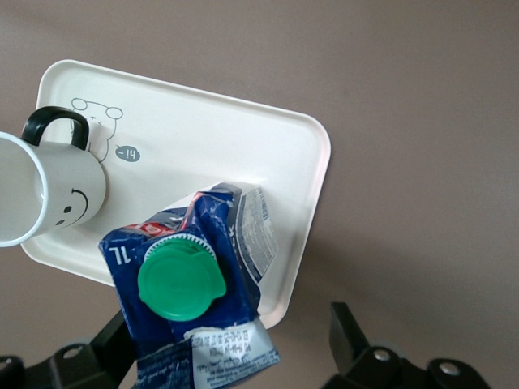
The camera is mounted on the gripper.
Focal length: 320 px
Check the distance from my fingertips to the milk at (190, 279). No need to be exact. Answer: 7 cm
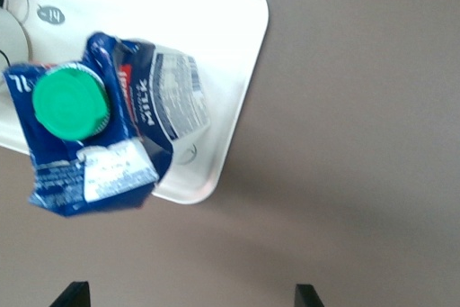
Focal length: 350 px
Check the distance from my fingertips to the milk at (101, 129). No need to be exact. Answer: 9 cm
